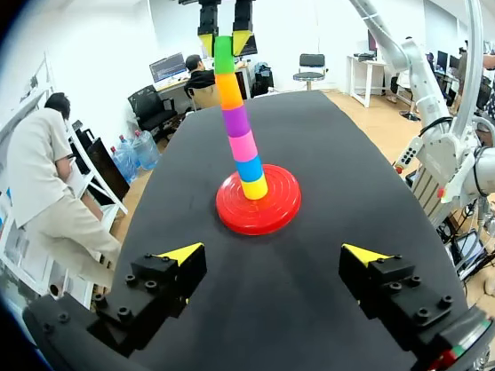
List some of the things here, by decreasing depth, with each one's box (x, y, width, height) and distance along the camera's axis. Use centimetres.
1. white desk: [347, 56, 42, 52], 258.5 cm
2. computer monitor: [149, 52, 37, 31], 248.6 cm
3. white desk: [156, 63, 95, 36], 229.4 cm
4. black office chair: [293, 54, 35, 37], 215.8 cm
5. black office chair: [128, 85, 49, 56], 208.2 cm
6. beige chair: [189, 84, 31, 25], 186.6 cm
7. blue water bottle: [111, 146, 26, 38], 161.3 cm
8. red round base: [216, 164, 85, 71], 32.8 cm

